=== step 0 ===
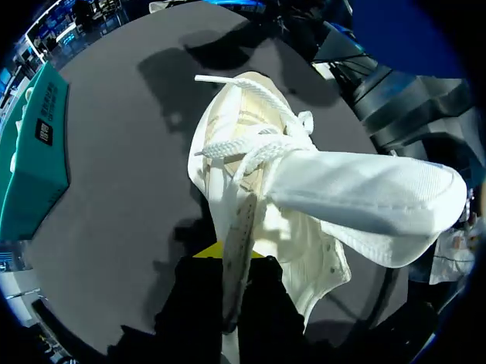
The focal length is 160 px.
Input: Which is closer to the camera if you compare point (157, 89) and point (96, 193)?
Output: Point (96, 193).
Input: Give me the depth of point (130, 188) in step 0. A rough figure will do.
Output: 20 centimeters.
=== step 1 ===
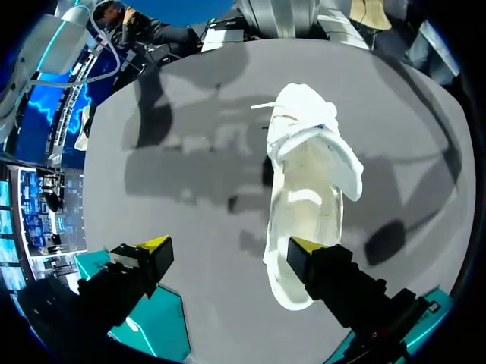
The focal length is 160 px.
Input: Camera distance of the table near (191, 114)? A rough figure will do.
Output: 29 centimeters.
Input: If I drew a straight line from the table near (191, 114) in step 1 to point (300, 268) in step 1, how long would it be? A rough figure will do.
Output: 31 centimeters.
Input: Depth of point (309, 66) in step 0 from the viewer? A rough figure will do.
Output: 31 centimeters.
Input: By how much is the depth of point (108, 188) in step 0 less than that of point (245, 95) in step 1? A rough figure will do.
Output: 7 centimeters.
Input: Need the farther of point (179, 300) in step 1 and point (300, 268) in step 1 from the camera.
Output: Point (179, 300) in step 1.
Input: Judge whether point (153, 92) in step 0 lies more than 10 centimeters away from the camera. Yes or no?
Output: Yes.
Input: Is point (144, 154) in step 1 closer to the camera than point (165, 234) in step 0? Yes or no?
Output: No.
